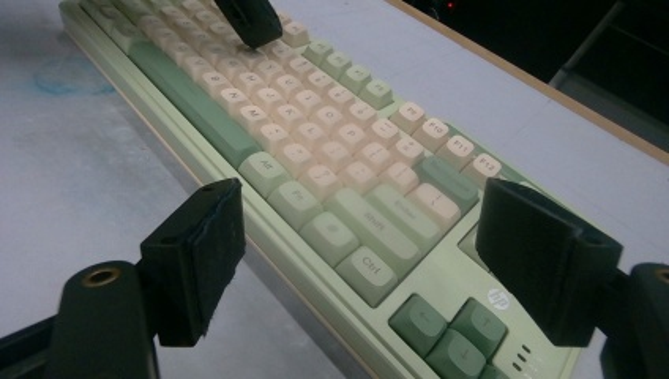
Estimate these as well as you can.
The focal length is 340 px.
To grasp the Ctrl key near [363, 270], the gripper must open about 0.8 in.
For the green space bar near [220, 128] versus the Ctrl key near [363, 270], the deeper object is the green space bar.
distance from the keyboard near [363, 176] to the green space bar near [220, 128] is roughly 3.1 in
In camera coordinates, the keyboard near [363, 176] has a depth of 7.0 in.
